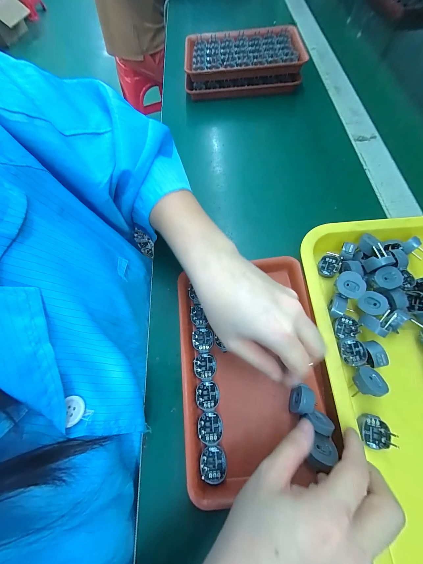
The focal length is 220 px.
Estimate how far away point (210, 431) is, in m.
0.219
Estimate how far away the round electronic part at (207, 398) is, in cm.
23.2
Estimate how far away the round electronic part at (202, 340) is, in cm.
25.7
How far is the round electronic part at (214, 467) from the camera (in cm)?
20.9
